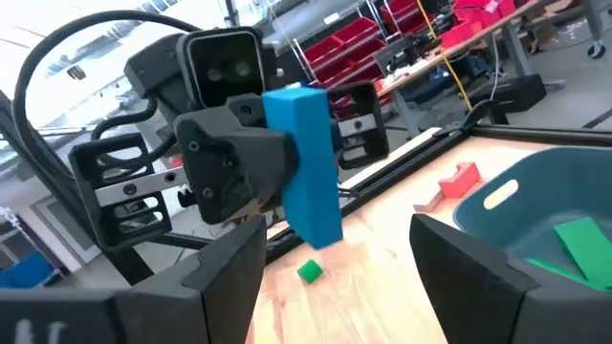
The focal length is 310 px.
Operator: so is the long blue block seen at (296, 106) left of the tool tip or what
Robot: Yep.
Operator: my fingertips and the teal bin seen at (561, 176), less than 0.2m apart?
Robot: Nope.
Operator: Does the red-orange block seen at (455, 185) lie on the left-hand or right-hand side of the gripper? Tell me briefly.
Robot: My answer: right.
